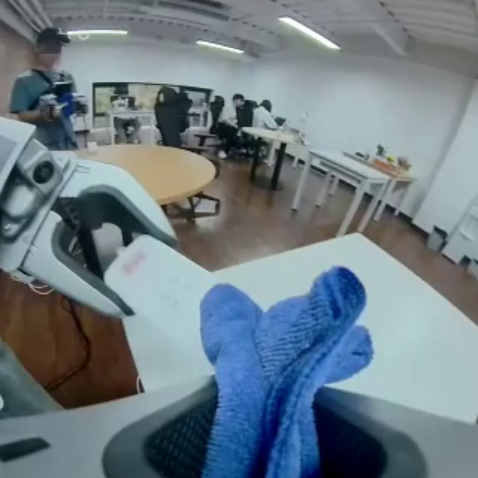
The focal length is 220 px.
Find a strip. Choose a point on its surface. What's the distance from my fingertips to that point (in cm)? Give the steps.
Where the fingertips would meet: pixel (251, 371), depth ~ 10.7 cm
Strip: pixel (159, 280), depth ~ 15.8 cm
Ahead = object depth - fingertip depth = 15.8 - 10.7 = 5.1 cm
Right of the fingertips ~ -7.2 cm
Down from the fingertips ~ -4.3 cm
Distance = sqrt(ahead**2 + right**2 + down**2) = sqrt(5.1**2 + (-7.2)**2 + (-4.3)**2) = 9.8 cm
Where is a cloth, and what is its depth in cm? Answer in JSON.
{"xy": [271, 383], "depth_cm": 8.1}
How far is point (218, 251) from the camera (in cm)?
187.6
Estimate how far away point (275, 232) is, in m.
2.309
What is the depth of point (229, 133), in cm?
376.0
